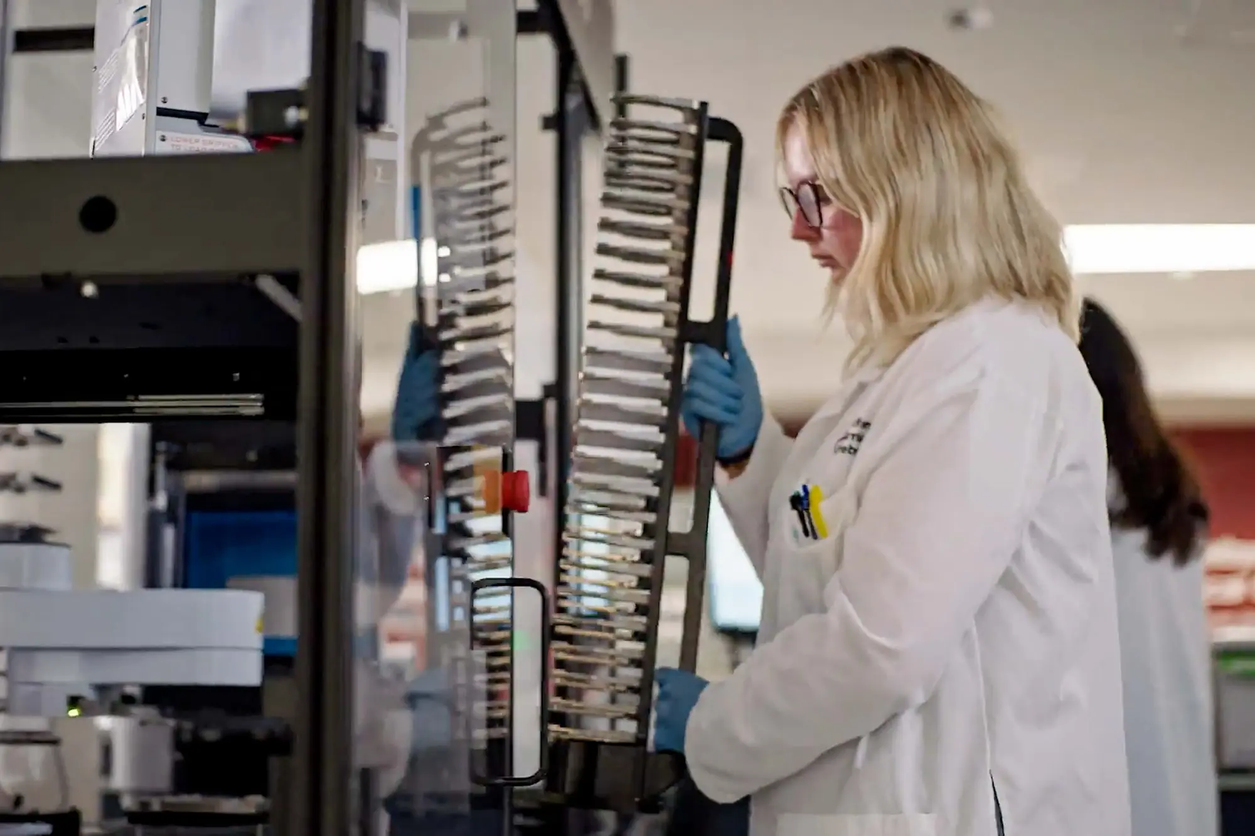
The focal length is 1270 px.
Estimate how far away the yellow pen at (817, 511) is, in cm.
114.6
